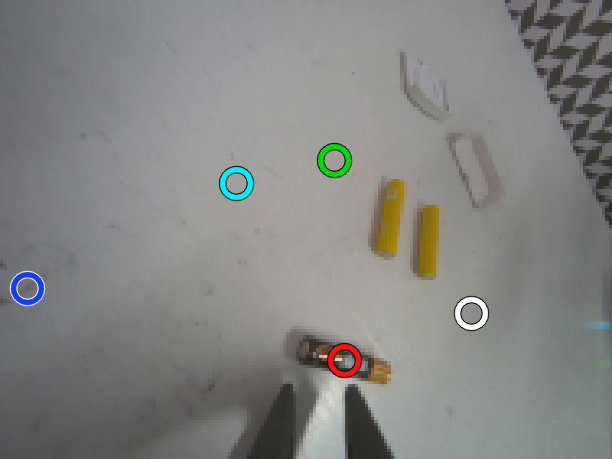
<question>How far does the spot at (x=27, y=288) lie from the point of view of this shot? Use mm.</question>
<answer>Somewhere near 71 mm.</answer>
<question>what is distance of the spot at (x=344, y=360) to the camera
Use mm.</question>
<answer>It's 98 mm away.</answer>
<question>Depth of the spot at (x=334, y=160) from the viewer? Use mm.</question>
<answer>Depth: 143 mm.</answer>
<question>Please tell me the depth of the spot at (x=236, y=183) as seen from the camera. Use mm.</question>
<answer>Its depth is about 110 mm.</answer>
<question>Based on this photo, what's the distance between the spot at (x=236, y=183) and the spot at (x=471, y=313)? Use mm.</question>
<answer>Straight line: 167 mm.</answer>
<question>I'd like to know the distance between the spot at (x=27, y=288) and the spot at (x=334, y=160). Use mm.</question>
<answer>About 126 mm.</answer>
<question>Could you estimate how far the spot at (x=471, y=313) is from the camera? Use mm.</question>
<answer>Depth: 167 mm.</answer>
